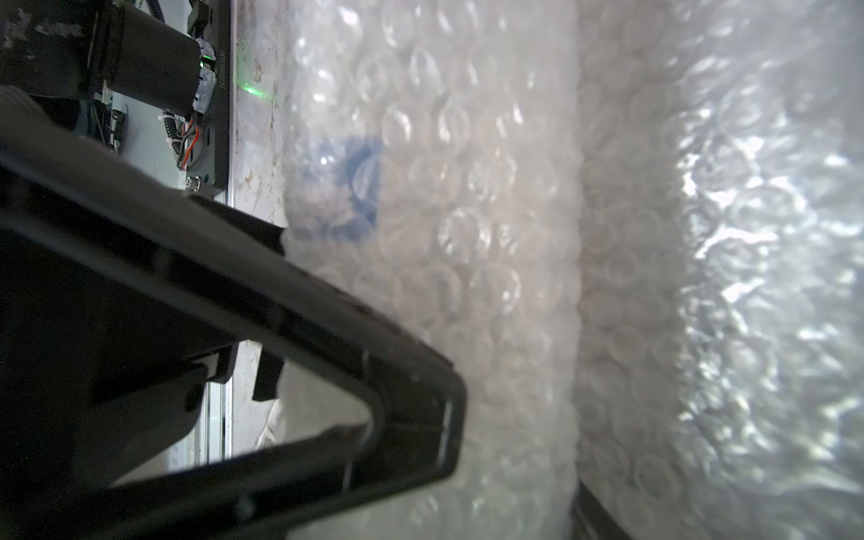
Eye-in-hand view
Move the end effector until it points at the bubble wrap seen at (721, 377) — how far in each direction, sideways and vertical (millimeters)?
Answer:
right: 74 mm and up: 31 mm
